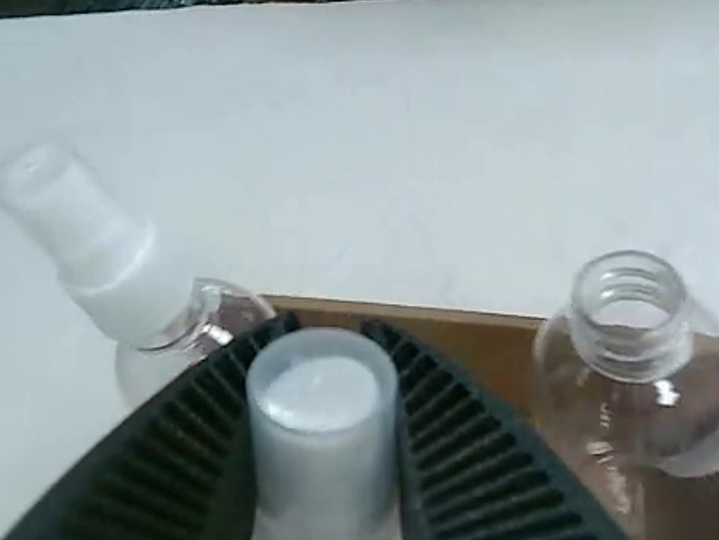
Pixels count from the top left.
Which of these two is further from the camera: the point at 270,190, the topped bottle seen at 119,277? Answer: point at 270,190
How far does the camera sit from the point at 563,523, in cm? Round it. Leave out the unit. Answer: 9
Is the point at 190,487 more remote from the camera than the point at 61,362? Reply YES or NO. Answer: NO
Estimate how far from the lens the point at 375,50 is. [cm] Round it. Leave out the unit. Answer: 41
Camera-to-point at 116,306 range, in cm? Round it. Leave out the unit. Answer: 16
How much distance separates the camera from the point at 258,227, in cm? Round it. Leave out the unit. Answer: 34
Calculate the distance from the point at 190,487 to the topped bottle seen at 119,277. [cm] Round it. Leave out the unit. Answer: 7
